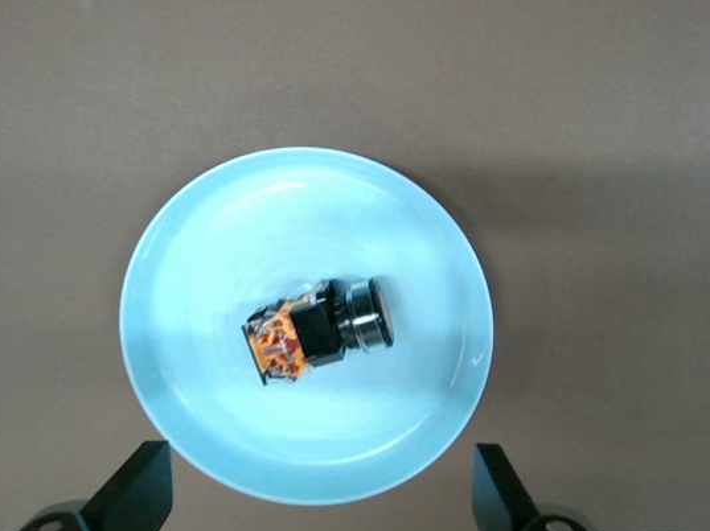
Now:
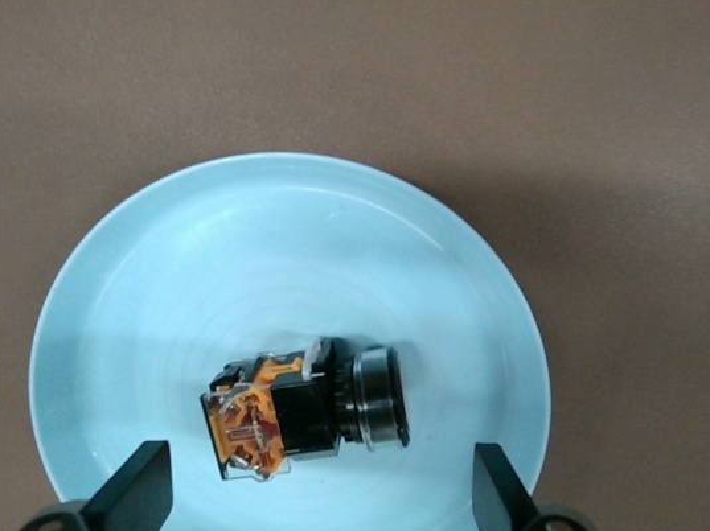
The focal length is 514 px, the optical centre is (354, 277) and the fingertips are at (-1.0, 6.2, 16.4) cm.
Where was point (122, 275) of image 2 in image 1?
[175, 251]
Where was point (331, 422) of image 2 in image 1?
[335, 333]
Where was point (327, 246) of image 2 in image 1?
[319, 213]
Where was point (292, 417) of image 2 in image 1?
[307, 332]
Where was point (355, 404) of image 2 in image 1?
[350, 320]
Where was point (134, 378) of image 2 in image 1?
[191, 326]
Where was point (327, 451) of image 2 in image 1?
[334, 355]
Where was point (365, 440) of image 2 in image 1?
[361, 345]
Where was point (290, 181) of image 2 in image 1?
[286, 169]
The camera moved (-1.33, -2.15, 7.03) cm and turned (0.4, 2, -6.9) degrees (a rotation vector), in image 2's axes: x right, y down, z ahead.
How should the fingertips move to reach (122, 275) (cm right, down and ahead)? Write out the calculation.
Match in image 1: (175, 251)
Lens distortion: small
With the camera's turn undone = (175, 251) rotated by (-0.4, -2, 6.9) degrees = (159, 232)
Shift in y = 232 - 275 = -43 px
Pixels from centre = 232 - 277 = -45 px
Depth = (focal length * move down - pixels from centre * move ahead) / shift = (514 * (-2.15) - (-45) * 7.03) / (-43) = (-1105.1 - (-316.35)) / (-43) = -788.75 / (-43) = 18.3 cm
Right of the camera = (x - centre x) * depth / focal length = (122 - 354) * 18.3 / 514 = -8.3 cm
Down from the camera = (y - centre y) * depth / focal length = (275 - 277) * 18.3 / 514 = -0.1 cm
From the fingertips = (right, down, depth) - fingertips = (-8.3, -0.1, 18.3) - (-1.0, 6.2, 16.4) = (-7.3, -6.3, 1.9) cm
Would the fingertips close on that exact spot? no
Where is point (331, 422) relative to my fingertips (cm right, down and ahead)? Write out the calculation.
Match in image 1: (335, 333)
Lens distortion: small
With the camera's turn undone = (335, 333) rotated by (-0.4, -2, 6.9) degrees = (310, 333)
Shift in y = 333 - 422 = -89 px
Pixels from centre = 333 - 277 = 56 px
Depth = (focal length * move down - pixels from centre * move ahead) / shift = (514 * (-2.15) - 56 * 7.03) / (-89) = (-1105.1 - 393.68) / (-89) = -1498.78 / (-89) = 16.8 cm
Right of the camera = (x - centre x) * depth / focal length = (331 - 354) * 16.8 / 514 = -0.8 cm
Down from the camera = (y - centre y) * depth / focal length = (422 - 277) * 16.8 / 514 = 4.7 cm
From the fingertips = (right, down, depth) - fingertips = (-0.8, 4.7, 16.8) - (-1.0, 6.2, 16.4) = (0.2, -1.5, 0.4) cm
Would the fingertips close on that exact spot? maybe
